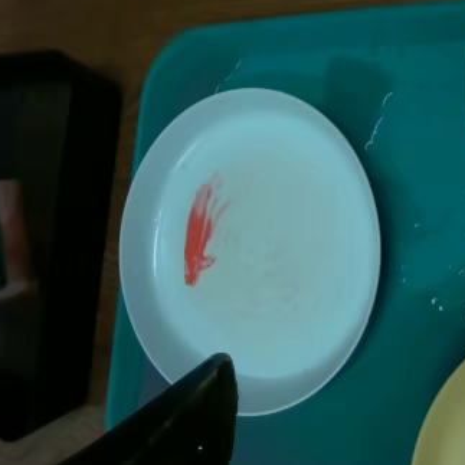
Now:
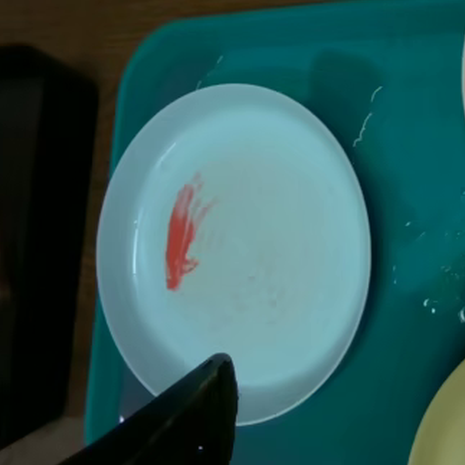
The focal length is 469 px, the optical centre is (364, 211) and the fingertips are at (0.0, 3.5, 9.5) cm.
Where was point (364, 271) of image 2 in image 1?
[373, 269]
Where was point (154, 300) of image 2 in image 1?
[173, 294]
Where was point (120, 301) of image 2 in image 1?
[141, 295]
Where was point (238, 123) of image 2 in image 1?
[255, 126]
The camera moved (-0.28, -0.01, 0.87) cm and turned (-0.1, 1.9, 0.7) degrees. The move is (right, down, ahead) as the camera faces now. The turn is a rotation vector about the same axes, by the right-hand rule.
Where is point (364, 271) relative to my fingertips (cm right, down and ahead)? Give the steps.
In image 1: (373, 269)
Lens distortion: small
Without the rotation = (373, 269) rotated by (0.1, -1.9, -0.7) degrees = (358, 268)
Disparity in x = 358 - 364 = -6 px, too small to triangulate
Depth by eye ≈ 23.4 cm
Right of the camera = (x - centre x) · depth / focal length = (364 - 364) · 23.4 / 469 = 0.0 cm
Down from the camera = (y - centre y) · depth / focal length = (271 - 211) · 23.4 / 469 = 3.0 cm
Offset = (right, down, depth) - fingertips = (0.0, 3.0, 23.4) - (0.0, 3.5, 9.5) = (0.0, -0.5, 13.9) cm
Would closing now pinch that exact spot? no
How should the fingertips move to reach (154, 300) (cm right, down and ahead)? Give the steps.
In image 1: (173, 294)
Lens distortion: small
Without the rotation = (173, 294) rotated by (0.1, -1.9, -0.7) degrees = (156, 297)
Disparity in y = 297 - 300 = -3 px, too small to triangulate
Depth by eye ≈ 29.4 cm
Right of the camera = (x - centre x) · depth / focal length = (154 - 364) · 29.4 / 469 = -13.2 cm
Down from the camera = (y - centre y) · depth / focal length = (300 - 211) · 29.4 / 469 = 5.6 cm
Offset = (right, down, depth) - fingertips = (-13.2, 5.6, 29.4) - (0.0, 3.5, 9.5) = (-13.2, 2.1, 19.9) cm
Would closing now pinch that exact spot? no
